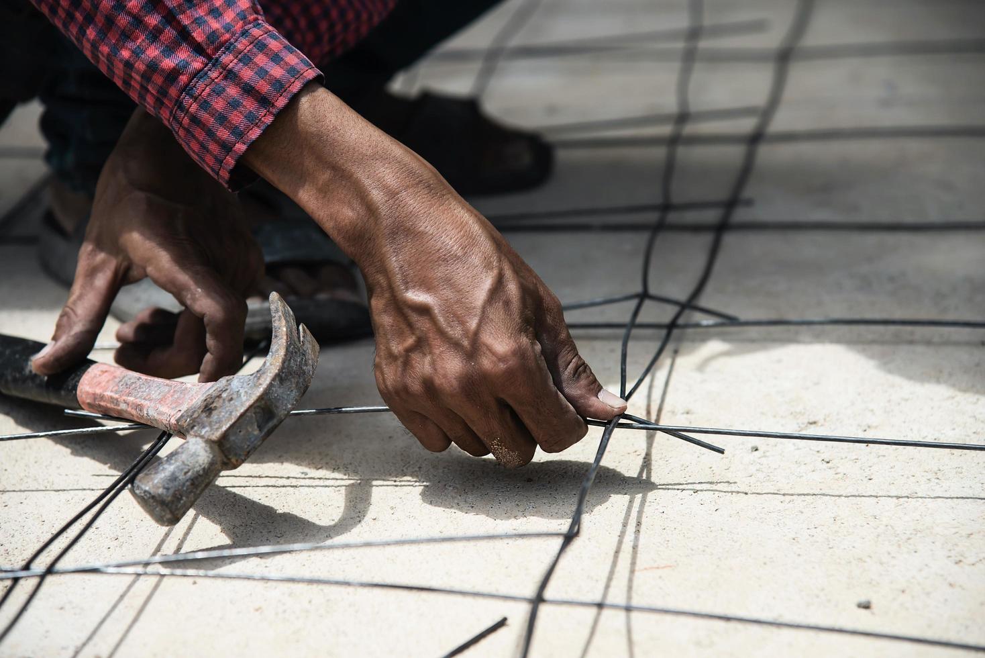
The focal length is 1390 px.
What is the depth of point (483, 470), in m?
0.86
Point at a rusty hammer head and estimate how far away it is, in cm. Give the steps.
Location: (229, 421)
Edges: (149, 513), (308, 332)
Span in the image = sqrt((308 - 149)^2 + (513 - 332)^2) = 241 px
Real span ≈ 13.1 cm
Depth = focal length * real span / span in the image = 1390 * 13.1 / 241 = 75.6 cm
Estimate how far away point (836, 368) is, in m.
0.96
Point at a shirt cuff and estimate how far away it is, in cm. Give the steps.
Location: (238, 99)
Edges: (193, 158), (284, 39)
Span in the image = sqrt((284 - 193)^2 + (158 - 39)^2) = 150 px
Real span ≈ 8.7 cm
Depth = focal length * real span / span in the image = 1390 * 8.7 / 150 = 80.6 cm
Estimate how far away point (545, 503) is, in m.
0.82
